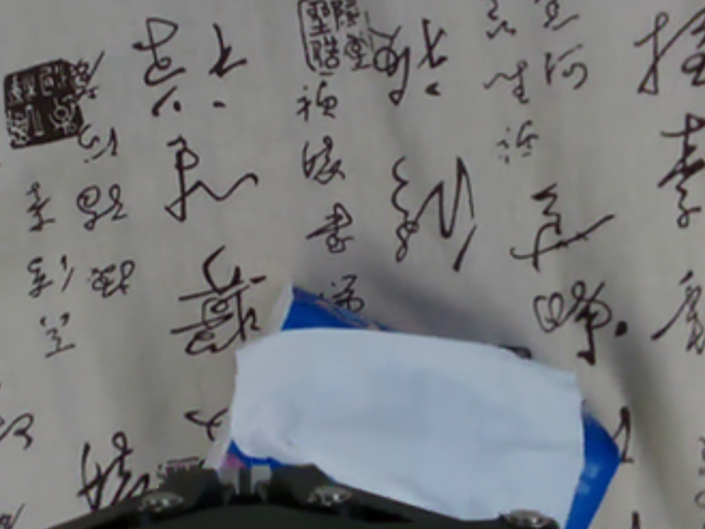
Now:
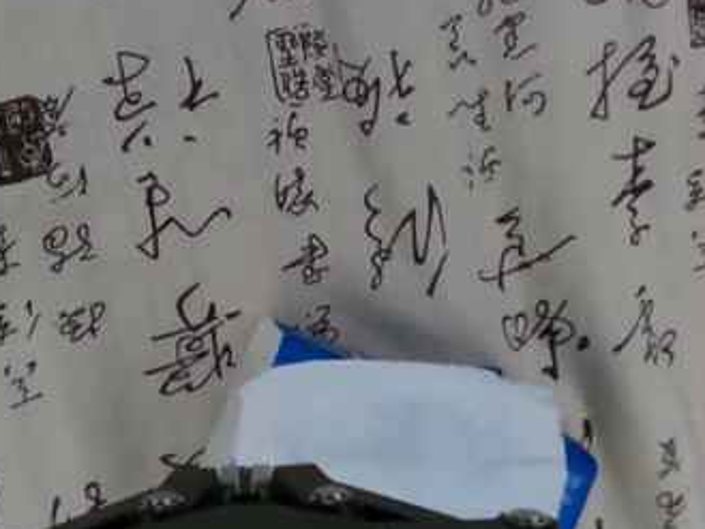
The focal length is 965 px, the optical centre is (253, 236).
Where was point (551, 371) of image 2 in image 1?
[588, 356]
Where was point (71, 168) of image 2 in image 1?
[102, 130]
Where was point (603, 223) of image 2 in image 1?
[646, 204]
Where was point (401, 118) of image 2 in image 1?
[431, 89]
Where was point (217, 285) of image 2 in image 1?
[242, 250]
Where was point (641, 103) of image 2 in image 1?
[695, 79]
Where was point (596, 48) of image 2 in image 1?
[647, 19]
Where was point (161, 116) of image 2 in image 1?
[190, 82]
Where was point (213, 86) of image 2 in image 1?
[241, 53]
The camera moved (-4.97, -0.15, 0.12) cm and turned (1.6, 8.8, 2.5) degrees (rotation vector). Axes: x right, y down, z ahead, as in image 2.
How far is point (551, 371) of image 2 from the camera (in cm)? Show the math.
Match in image 1: (588, 356)
Lens distortion: small
With the camera's turn undone = (588, 356) rotated by (-1.6, -8.8, -2.5) degrees = (435, 367)
Disparity in x = 435 - 551 = -116 px
Pixels from centre = 435 - 253 = 182 px
Depth = (focal length * move right - pixels from centre * move ahead) / disparity = (965 * (-4.97) - 182 * 0.12) / (-116) = (-4796.05 - 21.84) / (-116) = -4817.89 / (-116) = 41.5 cm
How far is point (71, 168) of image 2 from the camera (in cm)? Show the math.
Match in image 1: (102, 130)
Lens distortion: small
With the camera's turn undone = (102, 130) rotated by (-1.6, -8.8, -2.5) degrees = (-58, 164)
Disparity in x = -58 - 71 = -129 px
Pixels from centre = -58 - 253 = -311 px
Depth = (focal length * move right - pixels from centre * move ahead) / disparity = (965 * (-4.97) - (-311) * 0.12) / (-129) = (-4796.05 - (-37.32)) / (-129) = -4758.73 / (-129) = 36.9 cm
